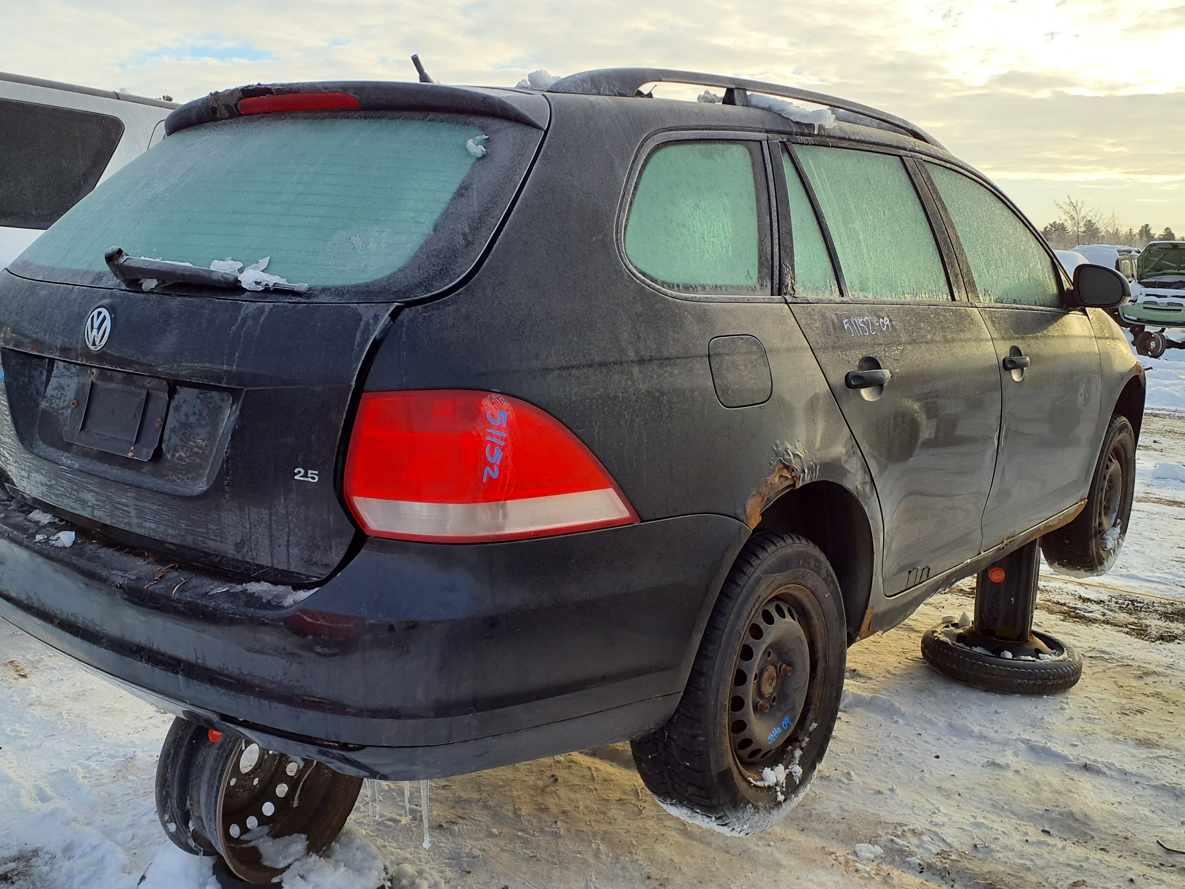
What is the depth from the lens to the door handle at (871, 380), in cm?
230.8
